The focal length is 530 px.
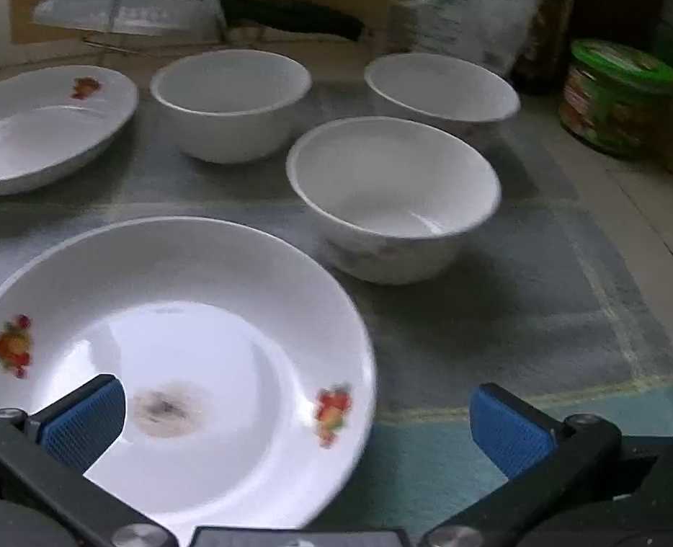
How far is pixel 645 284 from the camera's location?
0.31 metres

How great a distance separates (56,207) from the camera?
12.68 inches

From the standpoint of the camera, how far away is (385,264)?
263 mm

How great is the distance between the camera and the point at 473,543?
0.06 metres

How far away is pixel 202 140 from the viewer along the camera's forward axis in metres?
0.34

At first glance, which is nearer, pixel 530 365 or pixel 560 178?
pixel 530 365

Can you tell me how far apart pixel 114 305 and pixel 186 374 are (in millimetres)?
57

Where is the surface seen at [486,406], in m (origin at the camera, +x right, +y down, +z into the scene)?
(0.035, 0.031, 0.120)

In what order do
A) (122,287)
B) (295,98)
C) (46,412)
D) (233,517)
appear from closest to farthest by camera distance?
(46,412), (233,517), (122,287), (295,98)

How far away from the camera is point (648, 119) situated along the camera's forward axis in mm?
405

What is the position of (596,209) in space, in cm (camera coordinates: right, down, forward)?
(19.6, -4.6, 36.9)

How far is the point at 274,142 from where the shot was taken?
13.98 inches

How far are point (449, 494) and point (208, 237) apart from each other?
0.17 meters

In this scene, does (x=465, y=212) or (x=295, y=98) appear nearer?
(x=465, y=212)

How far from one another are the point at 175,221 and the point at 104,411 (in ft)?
0.55

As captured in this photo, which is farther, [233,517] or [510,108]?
[510,108]

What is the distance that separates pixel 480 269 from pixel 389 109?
125 millimetres

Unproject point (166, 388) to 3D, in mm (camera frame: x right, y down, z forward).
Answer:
(-76, 52, 230)

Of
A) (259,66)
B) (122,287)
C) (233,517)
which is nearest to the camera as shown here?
(233,517)

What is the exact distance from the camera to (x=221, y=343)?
9.81 inches

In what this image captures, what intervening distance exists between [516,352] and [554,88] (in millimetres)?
359

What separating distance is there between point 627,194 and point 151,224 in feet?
1.17

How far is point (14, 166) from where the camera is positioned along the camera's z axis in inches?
13.76
